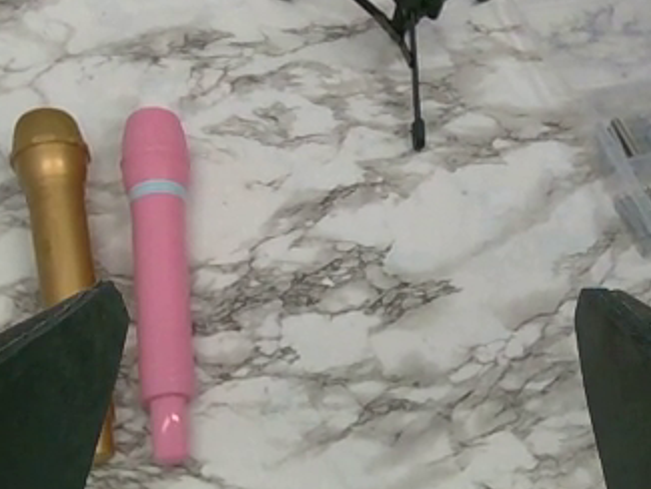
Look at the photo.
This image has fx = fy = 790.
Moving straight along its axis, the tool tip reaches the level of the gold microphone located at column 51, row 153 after 10.5 inches.
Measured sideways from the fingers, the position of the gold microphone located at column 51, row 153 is 8.2 inches to the left.
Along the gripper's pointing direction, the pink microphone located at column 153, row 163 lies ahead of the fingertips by 10.6 inches.
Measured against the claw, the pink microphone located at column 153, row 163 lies left.
